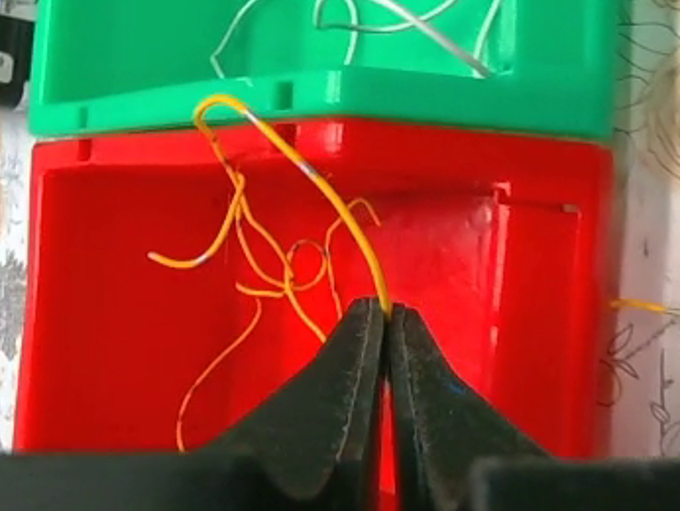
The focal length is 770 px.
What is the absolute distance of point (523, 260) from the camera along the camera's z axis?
7.01 inches

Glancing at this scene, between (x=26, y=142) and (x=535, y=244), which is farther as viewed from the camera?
(x=26, y=142)

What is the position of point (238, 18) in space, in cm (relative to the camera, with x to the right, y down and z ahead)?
(-3.9, -9.3, 30.1)

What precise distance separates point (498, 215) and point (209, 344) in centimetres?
15.7

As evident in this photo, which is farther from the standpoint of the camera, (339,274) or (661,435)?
(339,274)

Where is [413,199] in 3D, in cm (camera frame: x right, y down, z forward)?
(2.4, -1.8, 24.9)

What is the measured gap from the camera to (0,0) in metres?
0.387

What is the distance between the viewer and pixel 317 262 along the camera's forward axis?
0.916ft

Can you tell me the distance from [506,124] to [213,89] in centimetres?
7.4

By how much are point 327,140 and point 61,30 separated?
132 millimetres

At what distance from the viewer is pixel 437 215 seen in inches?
9.59

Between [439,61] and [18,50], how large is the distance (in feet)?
0.822

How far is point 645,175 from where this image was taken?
20.0cm

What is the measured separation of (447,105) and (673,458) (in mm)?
109

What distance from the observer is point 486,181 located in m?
0.175

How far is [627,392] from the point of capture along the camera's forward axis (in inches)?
7.97

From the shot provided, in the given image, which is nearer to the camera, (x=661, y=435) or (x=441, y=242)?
(x=661, y=435)

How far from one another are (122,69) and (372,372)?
20.1 cm

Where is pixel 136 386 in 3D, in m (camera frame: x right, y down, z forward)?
(-0.072, 0.046, 0.282)

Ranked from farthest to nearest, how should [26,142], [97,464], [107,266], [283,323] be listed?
[26,142] > [283,323] > [107,266] > [97,464]

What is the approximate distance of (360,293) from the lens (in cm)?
26.5

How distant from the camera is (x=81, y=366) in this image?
268mm

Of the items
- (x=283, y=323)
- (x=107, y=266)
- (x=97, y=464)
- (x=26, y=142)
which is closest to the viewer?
(x=97, y=464)
